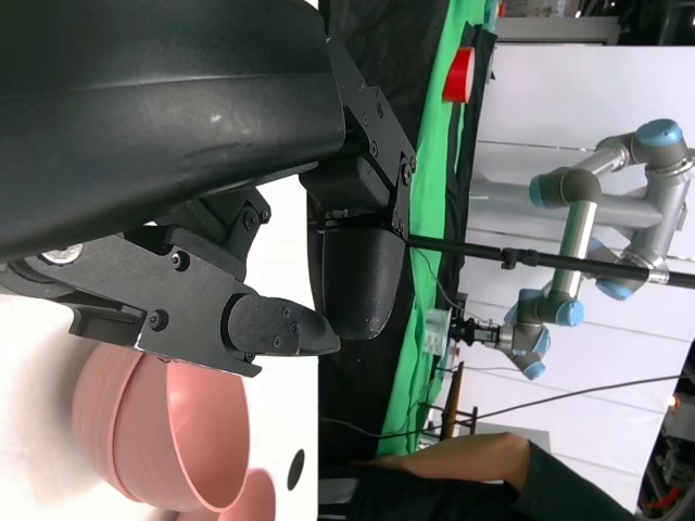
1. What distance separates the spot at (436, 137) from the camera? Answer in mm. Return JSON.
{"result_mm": 804}
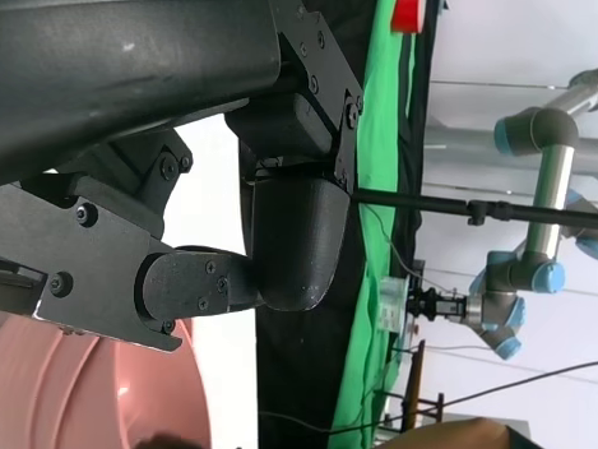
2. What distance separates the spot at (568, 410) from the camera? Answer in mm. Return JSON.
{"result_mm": 1964}
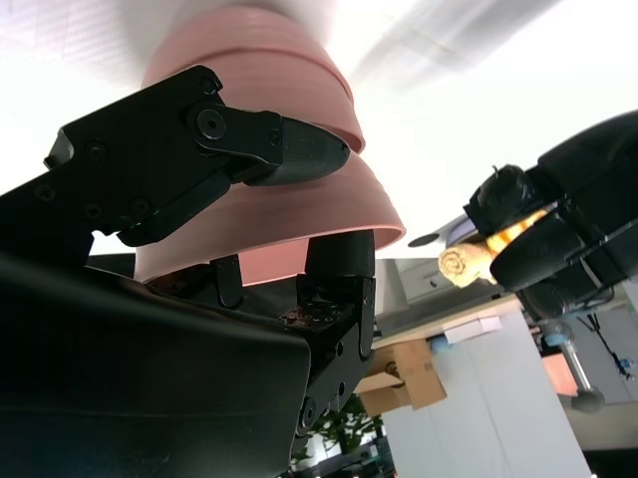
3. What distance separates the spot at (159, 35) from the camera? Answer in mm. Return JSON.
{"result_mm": 217}
